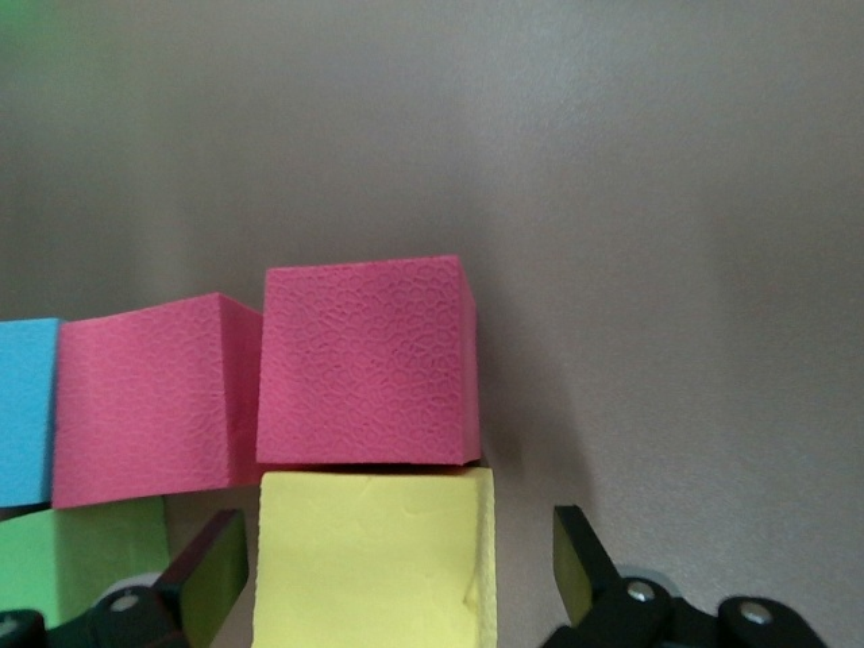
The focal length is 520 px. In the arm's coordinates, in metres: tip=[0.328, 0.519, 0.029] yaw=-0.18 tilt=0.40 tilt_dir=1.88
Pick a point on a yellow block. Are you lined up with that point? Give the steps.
Yellow block: pixel (375, 554)
Going straight down, the gripper lands at: (400, 516)
Gap right in the image ≈ 0.001 m
Gap up in the image ≈ -0.006 m
Image right, in the arm's axes = (cos(yaw), sin(yaw)) = (cos(-0.18), sin(-0.18)) = (0.984, -0.179)
Image up, in the arm's axes = (-sin(yaw), cos(yaw)) = (0.179, 0.984)
Move = gap right * image right + gap up * image up = 0.001 * (0.984, -0.179) + (-0.006) * (0.179, 0.984) = (0.000, -0.006) m
Goal = tip + move = (0.328, 0.519) + (0.000, -0.006) = (0.328, 0.513) m
Distance to move = sqrt(0.000^2 + (-0.006)^2) = 0.006 m
Lined up (within 0.02 m)? 0.006 < 0.02, so yes
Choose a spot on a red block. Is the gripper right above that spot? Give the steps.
Red block: pixel (367, 363)
Going straight down, the gripper lands at: (400, 516)
Gap right in the image ≈ -0.003 m
Gap up in the image ≈ 0.045 m
Image right, in the arm's axes = (cos(yaw), sin(yaw)) = (cos(-0.18), sin(-0.18)) = (0.984, -0.179)
Image up, in the arm's axes = (-sin(yaw), cos(yaw)) = (0.179, 0.984)
Move = gap right * image right + gap up * image up = -0.003 * (0.984, -0.179) + 0.045 * (0.179, 0.984) = (0.005, 0.045) m
Goal = tip + move = (0.328, 0.519) + (0.005, 0.045) = (0.333, 0.564) m
Distance to move = sqrt(0.005^2 + 0.045^2) = 0.045 m
Lined up (within 0.02 m)? 0.045 >= 0.02, so no
